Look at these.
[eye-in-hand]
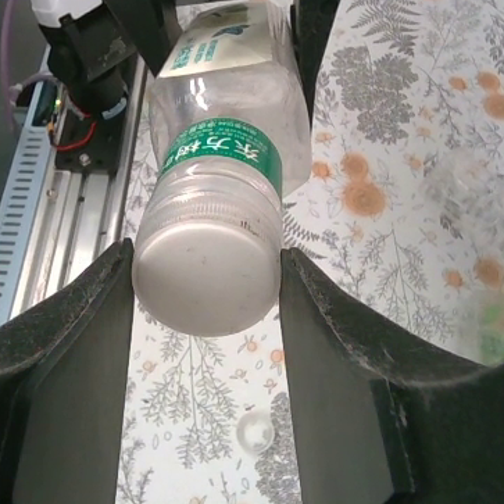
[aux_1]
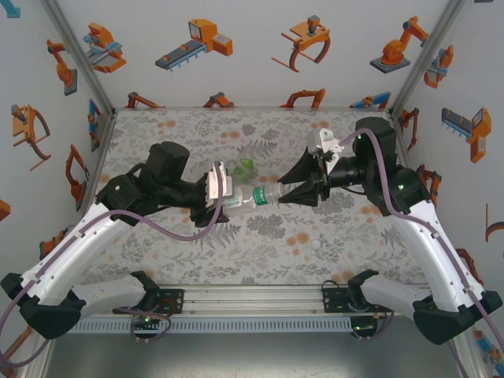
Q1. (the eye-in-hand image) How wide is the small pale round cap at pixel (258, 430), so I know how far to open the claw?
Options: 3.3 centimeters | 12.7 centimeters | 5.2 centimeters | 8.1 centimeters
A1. 3.3 centimeters

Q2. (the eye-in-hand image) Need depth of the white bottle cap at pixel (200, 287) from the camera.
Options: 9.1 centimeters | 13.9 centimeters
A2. 13.9 centimeters

